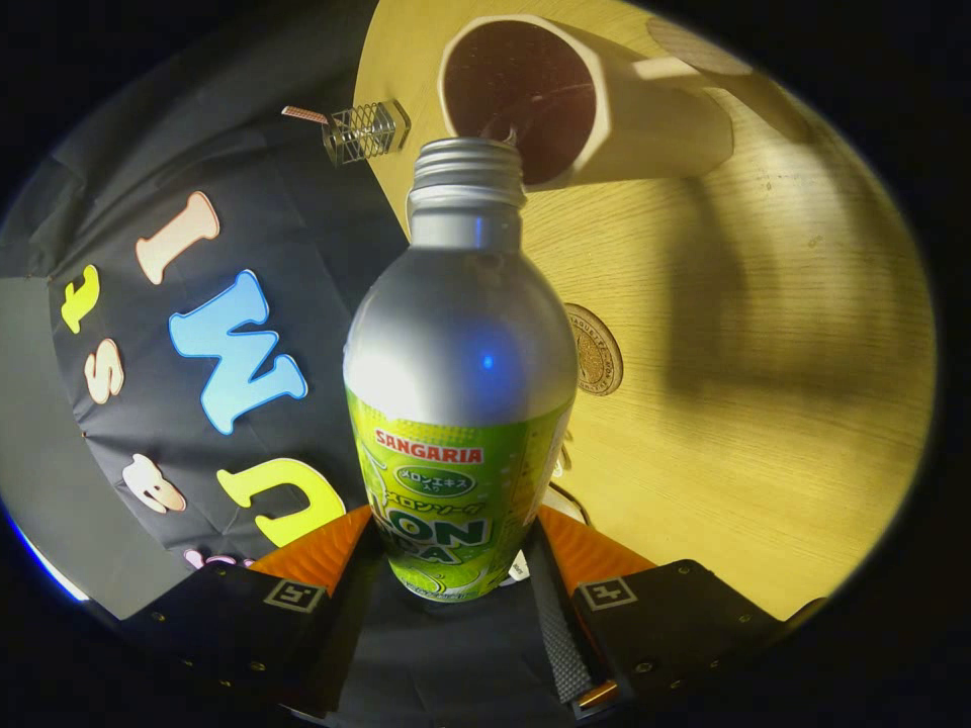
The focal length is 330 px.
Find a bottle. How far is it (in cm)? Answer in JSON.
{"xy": [460, 345], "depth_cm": 6.9}
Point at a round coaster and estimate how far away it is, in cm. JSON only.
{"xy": [595, 342], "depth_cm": 29.9}
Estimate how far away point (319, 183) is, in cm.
60.3
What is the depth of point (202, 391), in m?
0.645
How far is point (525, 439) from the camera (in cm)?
7.8
